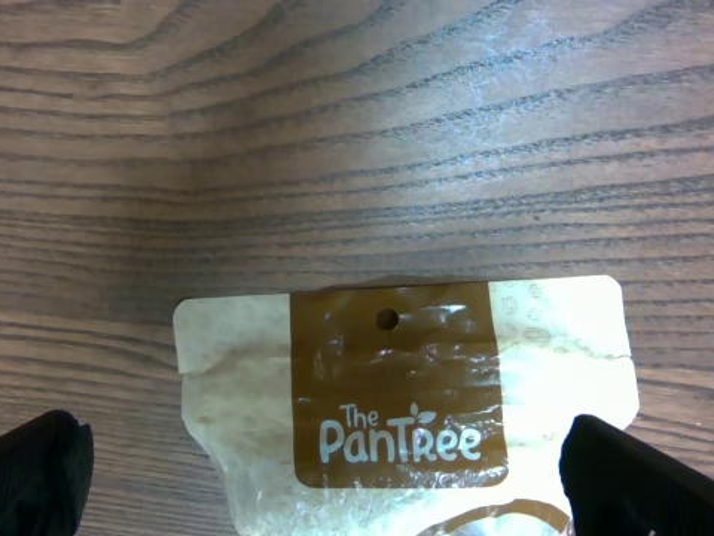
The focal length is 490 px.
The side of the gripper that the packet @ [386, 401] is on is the right.
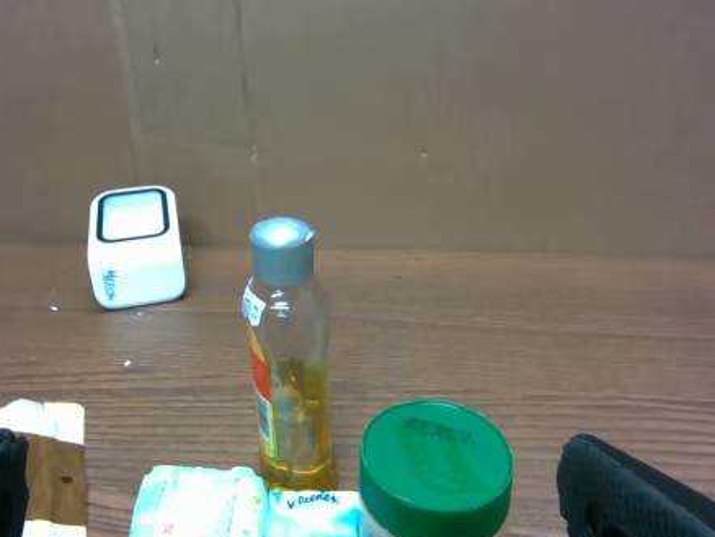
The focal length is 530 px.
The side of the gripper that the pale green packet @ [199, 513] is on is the left.
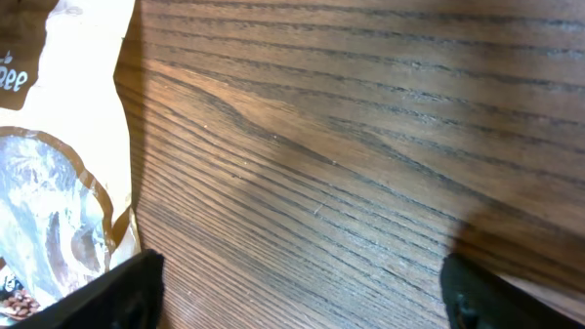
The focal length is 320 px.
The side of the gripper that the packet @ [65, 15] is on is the left.
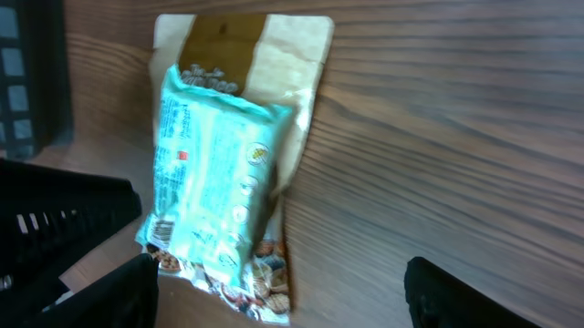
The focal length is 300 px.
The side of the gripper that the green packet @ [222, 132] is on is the left.
